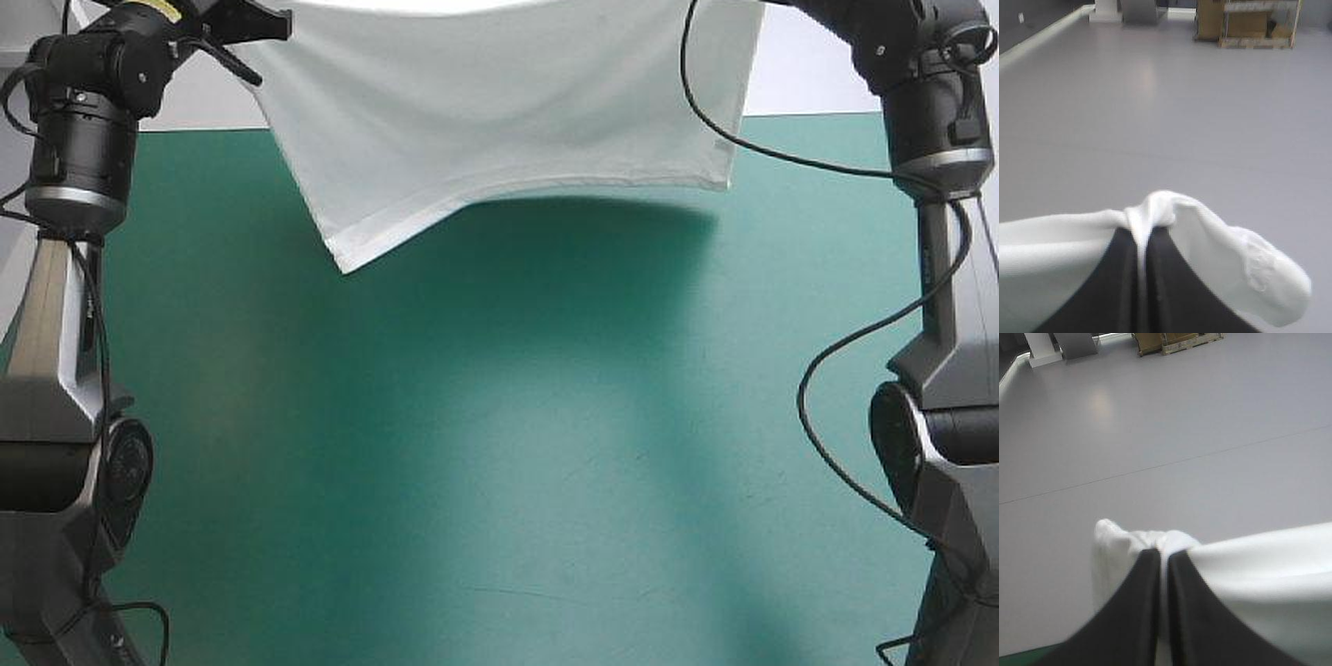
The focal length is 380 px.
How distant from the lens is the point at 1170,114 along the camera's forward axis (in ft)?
9.285

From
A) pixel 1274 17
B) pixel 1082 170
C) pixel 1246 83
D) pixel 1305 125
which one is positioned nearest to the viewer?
pixel 1082 170

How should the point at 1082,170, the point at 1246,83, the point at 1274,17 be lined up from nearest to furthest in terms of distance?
1. the point at 1082,170
2. the point at 1246,83
3. the point at 1274,17

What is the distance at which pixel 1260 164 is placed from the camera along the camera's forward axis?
2.261 m

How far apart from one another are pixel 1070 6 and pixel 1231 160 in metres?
4.502

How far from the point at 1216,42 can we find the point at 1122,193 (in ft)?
9.948

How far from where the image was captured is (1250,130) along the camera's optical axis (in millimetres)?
2631

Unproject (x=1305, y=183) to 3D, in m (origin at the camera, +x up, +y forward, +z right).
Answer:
(-0.088, 2.110, 0.738)

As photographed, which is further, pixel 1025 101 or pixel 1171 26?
pixel 1171 26

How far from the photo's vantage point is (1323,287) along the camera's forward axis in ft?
5.002

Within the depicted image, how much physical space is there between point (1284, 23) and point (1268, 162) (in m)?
2.879

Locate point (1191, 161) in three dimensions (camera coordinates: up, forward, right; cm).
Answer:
(2.8, 227.5, 15.0)

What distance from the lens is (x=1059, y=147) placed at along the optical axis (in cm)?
239.9

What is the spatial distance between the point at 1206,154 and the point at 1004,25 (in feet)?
10.080

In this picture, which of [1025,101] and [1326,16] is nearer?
[1025,101]

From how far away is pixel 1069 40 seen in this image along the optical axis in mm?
4430

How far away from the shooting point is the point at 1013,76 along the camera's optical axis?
3424mm

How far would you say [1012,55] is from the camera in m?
3.921

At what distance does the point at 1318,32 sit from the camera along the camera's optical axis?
479.9 cm

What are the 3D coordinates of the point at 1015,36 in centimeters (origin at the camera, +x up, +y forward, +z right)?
(148.9, 423.5, -171.6)

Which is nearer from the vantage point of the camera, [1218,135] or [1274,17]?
[1218,135]

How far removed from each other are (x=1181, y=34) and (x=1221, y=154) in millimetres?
2848

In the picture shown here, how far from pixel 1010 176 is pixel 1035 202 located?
319mm
